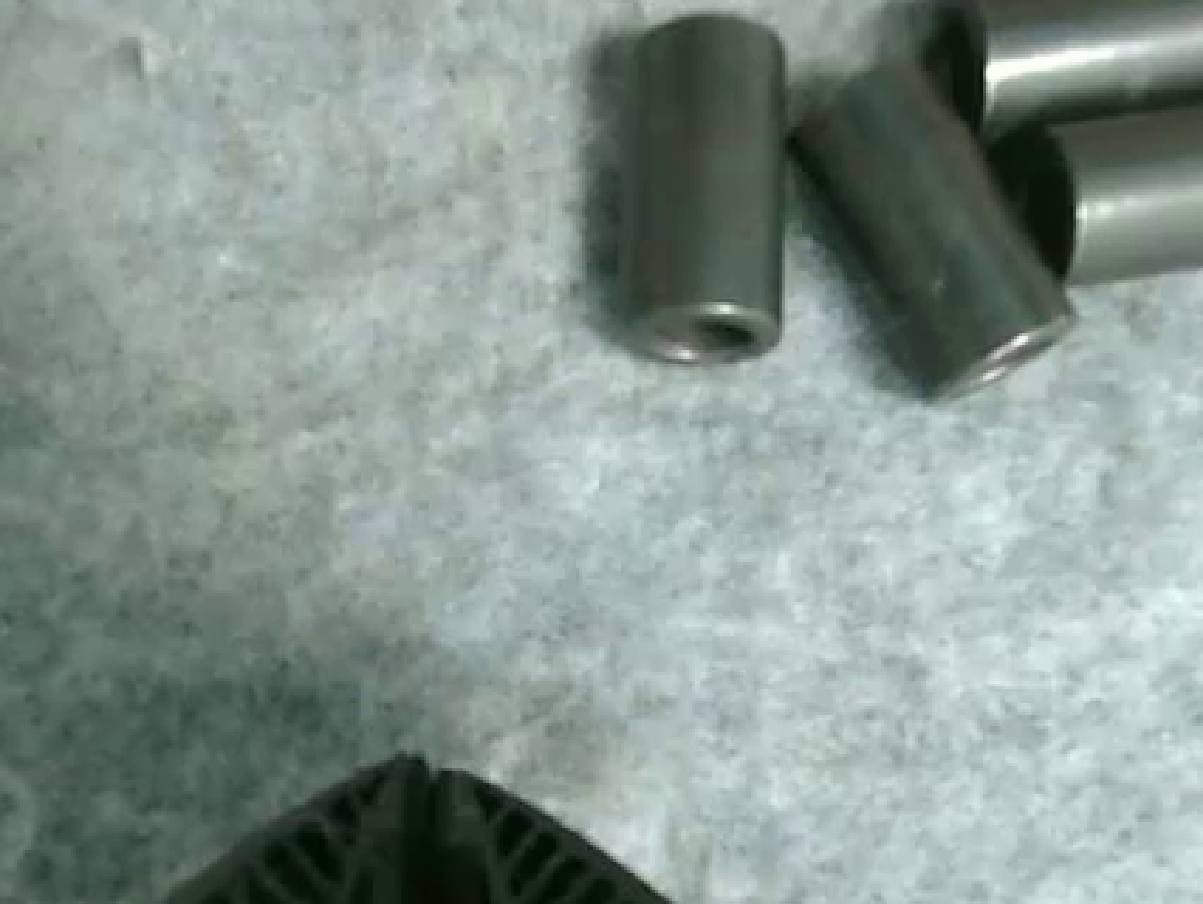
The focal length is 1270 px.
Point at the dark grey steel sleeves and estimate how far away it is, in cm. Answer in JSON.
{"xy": [701, 182], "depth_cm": 13.3}
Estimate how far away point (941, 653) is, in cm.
13.7
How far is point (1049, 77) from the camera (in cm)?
13.7
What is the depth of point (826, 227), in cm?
14.5
